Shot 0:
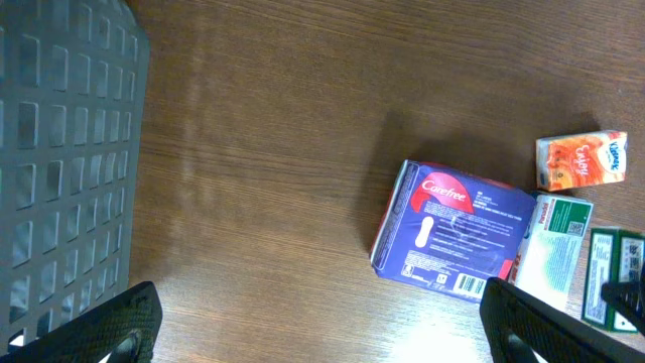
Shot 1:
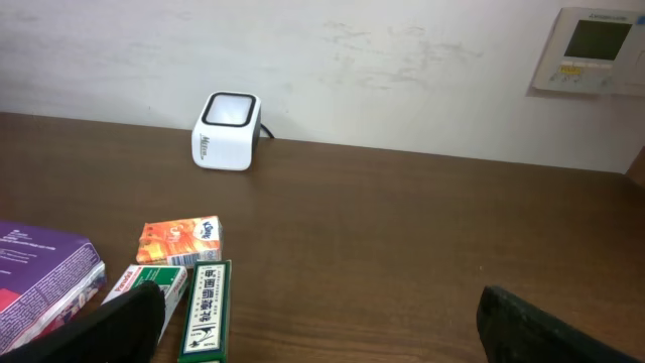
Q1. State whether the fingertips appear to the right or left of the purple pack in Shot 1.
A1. right

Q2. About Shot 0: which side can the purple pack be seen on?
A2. right

